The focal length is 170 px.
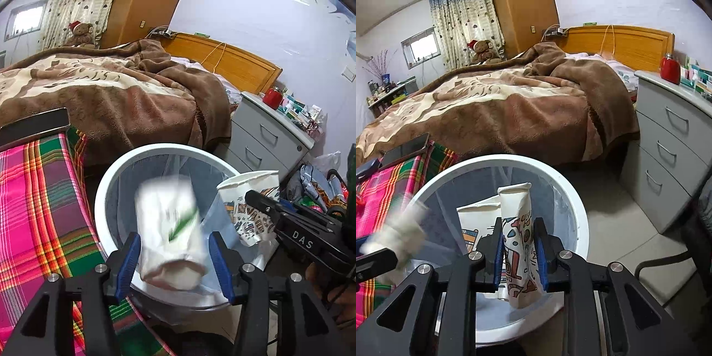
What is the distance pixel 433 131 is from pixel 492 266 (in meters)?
0.552

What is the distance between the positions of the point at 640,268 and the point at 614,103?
597 mm

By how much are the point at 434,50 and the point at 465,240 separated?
110.64 inches

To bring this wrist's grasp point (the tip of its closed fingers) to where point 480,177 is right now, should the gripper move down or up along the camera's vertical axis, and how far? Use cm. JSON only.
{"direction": "up", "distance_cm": 4.1}

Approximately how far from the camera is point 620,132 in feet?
1.888

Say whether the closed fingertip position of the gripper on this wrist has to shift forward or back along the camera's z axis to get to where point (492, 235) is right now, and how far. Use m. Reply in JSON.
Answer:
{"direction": "back", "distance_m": 0.037}

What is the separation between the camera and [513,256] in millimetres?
89

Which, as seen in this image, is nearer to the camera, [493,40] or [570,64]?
[570,64]

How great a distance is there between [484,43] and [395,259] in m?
2.593

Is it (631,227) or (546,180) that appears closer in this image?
(546,180)

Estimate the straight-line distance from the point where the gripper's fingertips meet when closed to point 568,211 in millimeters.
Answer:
75

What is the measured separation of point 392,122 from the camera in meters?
0.762

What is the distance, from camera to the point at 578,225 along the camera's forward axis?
15.3 cm

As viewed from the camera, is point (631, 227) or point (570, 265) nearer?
point (570, 265)

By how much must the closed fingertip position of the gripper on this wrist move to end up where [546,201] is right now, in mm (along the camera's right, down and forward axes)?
(29, -6, 111)

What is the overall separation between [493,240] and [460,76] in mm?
1506

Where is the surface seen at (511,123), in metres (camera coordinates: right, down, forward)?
(-0.069, -0.178, 0.528)

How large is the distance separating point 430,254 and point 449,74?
151.6cm

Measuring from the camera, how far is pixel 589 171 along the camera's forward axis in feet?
2.939

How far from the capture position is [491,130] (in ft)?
1.681

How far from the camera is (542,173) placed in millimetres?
217

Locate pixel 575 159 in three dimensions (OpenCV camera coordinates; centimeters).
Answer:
(15.8, -6.8, 62.9)

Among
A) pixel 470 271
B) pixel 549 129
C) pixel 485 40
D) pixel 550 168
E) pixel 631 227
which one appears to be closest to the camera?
pixel 470 271

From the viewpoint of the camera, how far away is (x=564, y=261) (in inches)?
2.86

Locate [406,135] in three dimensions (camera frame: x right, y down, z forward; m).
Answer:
(-0.446, -0.158, 0.460)

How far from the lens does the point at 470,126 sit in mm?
513

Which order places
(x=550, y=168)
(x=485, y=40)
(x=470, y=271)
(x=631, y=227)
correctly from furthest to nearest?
(x=485, y=40), (x=631, y=227), (x=550, y=168), (x=470, y=271)
